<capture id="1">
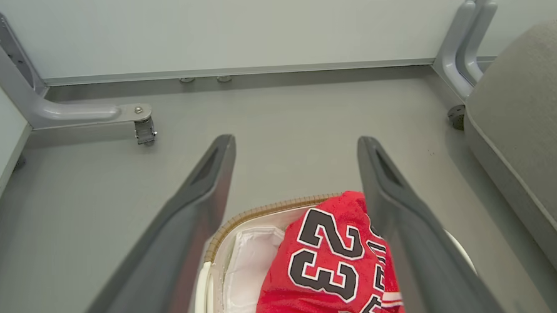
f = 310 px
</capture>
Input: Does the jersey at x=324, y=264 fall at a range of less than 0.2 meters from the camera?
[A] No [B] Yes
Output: A
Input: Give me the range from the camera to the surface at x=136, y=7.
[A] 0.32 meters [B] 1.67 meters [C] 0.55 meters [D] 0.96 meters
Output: C
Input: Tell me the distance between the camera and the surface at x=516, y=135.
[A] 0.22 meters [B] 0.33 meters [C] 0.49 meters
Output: C
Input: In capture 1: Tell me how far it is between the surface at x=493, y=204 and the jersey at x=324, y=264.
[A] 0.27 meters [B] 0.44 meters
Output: B
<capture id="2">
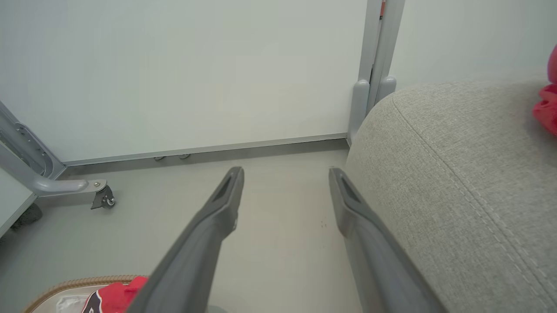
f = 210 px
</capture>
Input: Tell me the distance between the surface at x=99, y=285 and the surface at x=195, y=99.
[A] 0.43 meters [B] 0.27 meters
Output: A
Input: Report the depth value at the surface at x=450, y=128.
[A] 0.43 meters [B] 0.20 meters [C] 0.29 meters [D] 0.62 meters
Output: B
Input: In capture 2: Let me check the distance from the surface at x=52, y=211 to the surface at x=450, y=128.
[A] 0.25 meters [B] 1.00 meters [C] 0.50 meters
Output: B
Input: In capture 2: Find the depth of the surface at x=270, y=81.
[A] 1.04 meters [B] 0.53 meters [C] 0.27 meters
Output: B
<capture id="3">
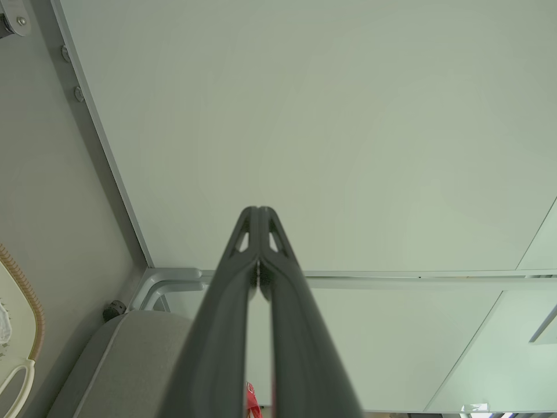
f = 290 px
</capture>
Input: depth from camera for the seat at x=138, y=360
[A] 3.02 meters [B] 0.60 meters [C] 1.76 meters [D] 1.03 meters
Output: B
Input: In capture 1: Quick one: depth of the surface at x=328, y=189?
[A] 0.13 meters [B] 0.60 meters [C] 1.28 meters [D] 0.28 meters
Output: B
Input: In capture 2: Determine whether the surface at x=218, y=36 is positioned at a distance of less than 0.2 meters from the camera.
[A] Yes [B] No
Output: B
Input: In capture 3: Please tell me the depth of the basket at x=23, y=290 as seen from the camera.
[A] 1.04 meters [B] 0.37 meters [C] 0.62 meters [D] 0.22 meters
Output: B
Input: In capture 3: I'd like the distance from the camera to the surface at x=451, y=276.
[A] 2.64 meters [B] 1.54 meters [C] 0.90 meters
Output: C
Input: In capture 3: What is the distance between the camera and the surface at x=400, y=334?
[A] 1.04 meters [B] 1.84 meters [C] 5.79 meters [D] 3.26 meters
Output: A
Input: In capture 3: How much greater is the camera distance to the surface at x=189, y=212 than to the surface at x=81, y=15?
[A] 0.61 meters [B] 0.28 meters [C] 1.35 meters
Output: B
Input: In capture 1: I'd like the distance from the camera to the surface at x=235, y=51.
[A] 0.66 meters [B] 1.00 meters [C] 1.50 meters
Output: A
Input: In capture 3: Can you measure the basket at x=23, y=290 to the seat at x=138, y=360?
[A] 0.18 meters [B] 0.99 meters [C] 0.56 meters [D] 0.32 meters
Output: D
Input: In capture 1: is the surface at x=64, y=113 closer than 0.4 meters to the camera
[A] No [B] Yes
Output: A
